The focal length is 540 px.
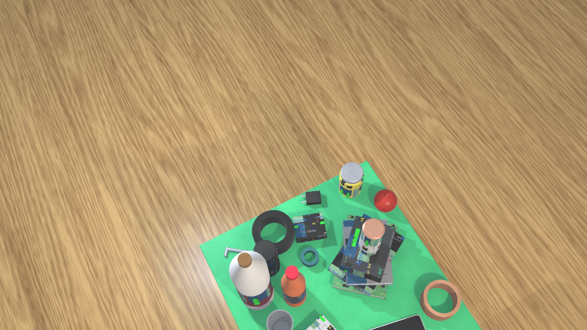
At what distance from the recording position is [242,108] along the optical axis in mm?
2464

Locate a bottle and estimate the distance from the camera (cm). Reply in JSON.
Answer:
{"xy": [252, 279], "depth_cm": 120.4}

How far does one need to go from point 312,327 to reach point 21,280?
4.461ft

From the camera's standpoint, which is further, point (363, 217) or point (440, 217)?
point (440, 217)

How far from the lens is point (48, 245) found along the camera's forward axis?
2199 millimetres

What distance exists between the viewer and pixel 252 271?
119.1 centimetres

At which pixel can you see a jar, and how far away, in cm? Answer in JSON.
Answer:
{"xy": [269, 255], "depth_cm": 134.3}

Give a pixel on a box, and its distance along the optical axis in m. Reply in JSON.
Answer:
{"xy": [309, 227], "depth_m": 1.494}

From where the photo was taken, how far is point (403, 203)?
223.1cm

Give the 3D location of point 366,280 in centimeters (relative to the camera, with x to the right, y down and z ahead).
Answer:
(18.8, 29.7, 139.4)

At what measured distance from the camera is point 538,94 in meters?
2.445

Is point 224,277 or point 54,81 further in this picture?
point 54,81

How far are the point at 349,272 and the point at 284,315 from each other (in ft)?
0.657

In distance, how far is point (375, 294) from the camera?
4.640 ft

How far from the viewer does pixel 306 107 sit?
8.056 ft

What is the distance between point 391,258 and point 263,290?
373mm

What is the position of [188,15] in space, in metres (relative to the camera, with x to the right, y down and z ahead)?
(-0.527, -0.750, 2.722)

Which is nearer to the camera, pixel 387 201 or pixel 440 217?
pixel 387 201

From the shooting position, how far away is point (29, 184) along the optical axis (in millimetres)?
2324

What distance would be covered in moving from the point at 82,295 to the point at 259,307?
3.354 feet
